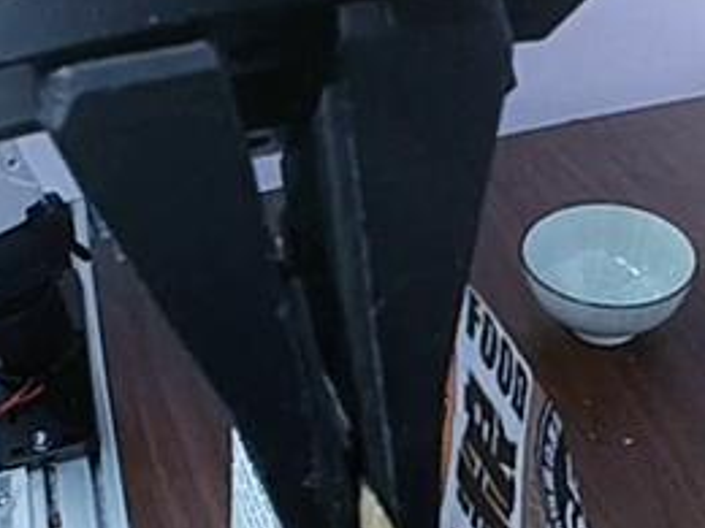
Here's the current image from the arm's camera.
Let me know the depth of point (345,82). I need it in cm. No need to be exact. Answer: around 10 centimeters
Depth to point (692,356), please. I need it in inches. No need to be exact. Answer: around 22 inches
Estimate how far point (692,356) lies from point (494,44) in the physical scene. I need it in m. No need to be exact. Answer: around 0.52 meters
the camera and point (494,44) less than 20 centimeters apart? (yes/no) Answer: yes
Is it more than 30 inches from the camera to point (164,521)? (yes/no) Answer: no
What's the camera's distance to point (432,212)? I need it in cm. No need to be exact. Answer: around 10 centimeters
